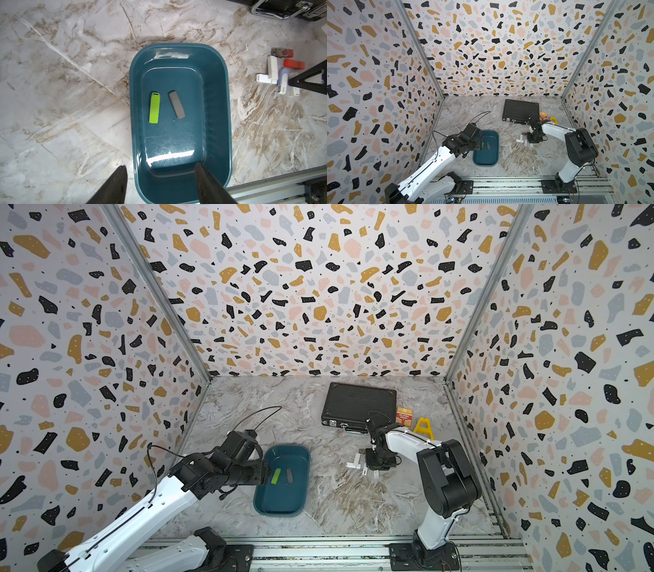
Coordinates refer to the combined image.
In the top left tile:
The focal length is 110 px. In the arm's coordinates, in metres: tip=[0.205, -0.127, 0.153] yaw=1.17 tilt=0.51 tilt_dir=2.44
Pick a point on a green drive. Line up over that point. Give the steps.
Green drive: at (155, 108)
Where the gripper would land: (150, 133)
Offset right in the picture ≈ 0.008 m
Offset up in the picture ≈ 0.047 m
Picture right, in the arm's axes = (cos(yaw), sin(yaw)) = (cos(1.17), sin(1.17)) = (0.390, 0.921)
Picture up, in the arm's axes = (-sin(yaw), cos(yaw)) = (-0.921, 0.390)
Move = offset right × picture right + offset up × picture up = 0.008 × (0.390, 0.921) + 0.047 × (-0.921, 0.390) = (-0.040, 0.026) m
New position = tip + move = (0.205, -0.127) + (-0.040, 0.026) = (0.165, -0.101) m
Length of the move = √((-0.040)² + 0.026²) = 0.048 m
Lined up already (within 0.02 m)? 0.048 ≥ 0.02, so no
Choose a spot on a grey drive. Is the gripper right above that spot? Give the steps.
Grey drive: at (176, 104)
Where the gripper would land: (150, 133)
Offset right in the picture ≈ 0.054 m
Offset up in the picture ≈ 0.055 m
Picture right, in the arm's axes = (cos(yaw), sin(yaw)) = (cos(1.17), sin(1.17)) = (0.390, 0.921)
Picture up, in the arm's axes = (-sin(yaw), cos(yaw)) = (-0.921, 0.390)
Move = offset right × picture right + offset up × picture up = 0.054 × (0.390, 0.921) + 0.055 × (-0.921, 0.390) = (-0.030, 0.071) m
New position = tip + move = (0.205, -0.127) + (-0.030, 0.071) = (0.175, -0.056) m
Length of the move = √((-0.030)² + 0.071²) = 0.077 m
Lined up (within 0.02 m)? 0.077 ≥ 0.02, so no
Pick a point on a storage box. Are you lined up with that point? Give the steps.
Storage box: at (219, 105)
Where the gripper would land: (150, 133)
Offset right in the picture ≈ 0.133 m
Offset up in the picture ≈ 0.052 m
Picture right, in the arm's axes = (cos(yaw), sin(yaw)) = (cos(1.17), sin(1.17)) = (0.390, 0.921)
Picture up, in the arm's axes = (-sin(yaw), cos(yaw)) = (-0.921, 0.390)
Move = offset right × picture right + offset up × picture up = 0.133 × (0.390, 0.921) + 0.052 × (-0.921, 0.390) = (0.004, 0.143) m
New position = tip + move = (0.205, -0.127) + (0.004, 0.143) = (0.209, 0.016) m
Length of the move = √(0.004² + 0.143²) = 0.143 m
Lined up (within 0.02 m)? 0.143 ≥ 0.02, so no
